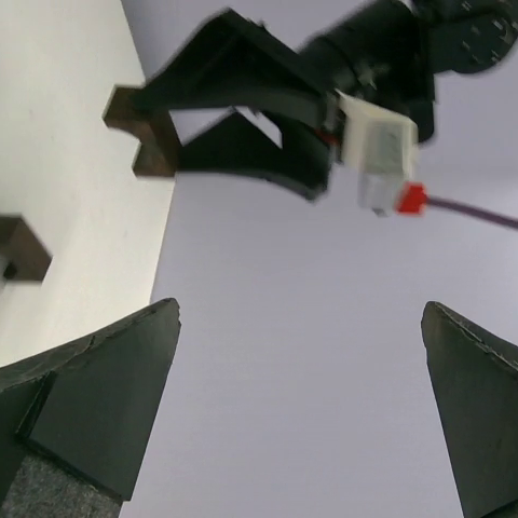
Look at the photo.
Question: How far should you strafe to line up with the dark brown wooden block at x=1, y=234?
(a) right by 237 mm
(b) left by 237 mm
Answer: (b) left by 237 mm

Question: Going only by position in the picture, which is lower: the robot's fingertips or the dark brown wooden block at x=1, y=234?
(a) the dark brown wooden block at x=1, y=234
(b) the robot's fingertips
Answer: (b) the robot's fingertips

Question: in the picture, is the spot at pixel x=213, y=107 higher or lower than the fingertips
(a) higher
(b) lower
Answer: (a) higher

